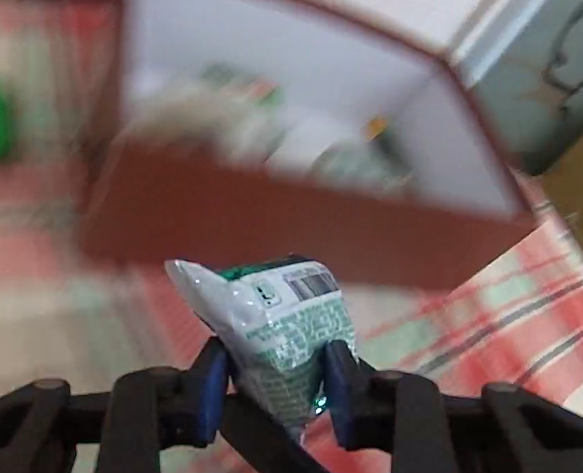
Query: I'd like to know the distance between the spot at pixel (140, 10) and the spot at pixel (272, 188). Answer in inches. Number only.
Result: 7.2
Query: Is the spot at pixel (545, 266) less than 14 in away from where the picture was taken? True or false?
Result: False.
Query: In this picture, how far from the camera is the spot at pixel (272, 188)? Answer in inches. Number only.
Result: 9.3
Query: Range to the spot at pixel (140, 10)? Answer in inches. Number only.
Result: 12.6
